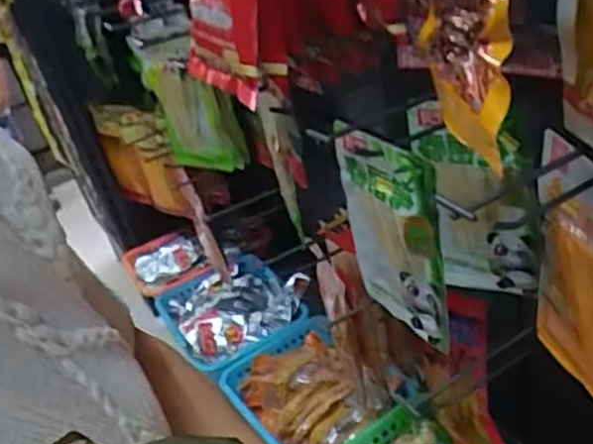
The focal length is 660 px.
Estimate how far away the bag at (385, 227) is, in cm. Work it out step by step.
Opposite edges: (383, 139), (418, 336)
True size ≈ 20.3 cm
Size in the image = √((418 - 383)² + (336 - 139)²) = 200 px
Depth = focal length × true size / size in the image = 660 × 20.3 / 200 = 67.0 cm
